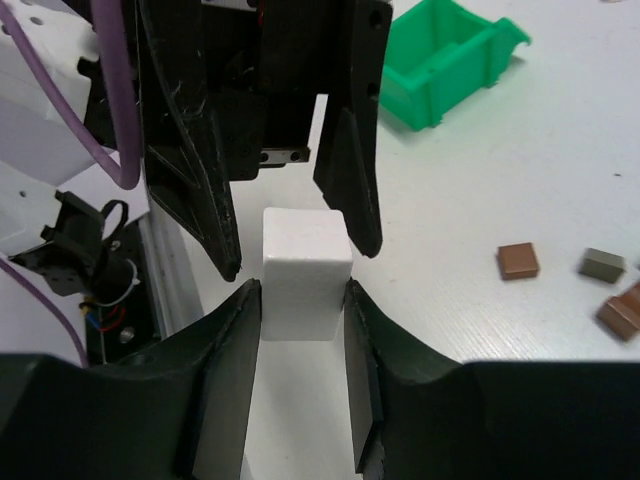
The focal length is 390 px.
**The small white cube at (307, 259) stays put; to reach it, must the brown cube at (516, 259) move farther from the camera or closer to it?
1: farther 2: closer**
2

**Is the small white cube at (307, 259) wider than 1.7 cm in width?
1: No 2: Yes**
2

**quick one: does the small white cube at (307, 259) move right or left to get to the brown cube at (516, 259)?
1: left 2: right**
2

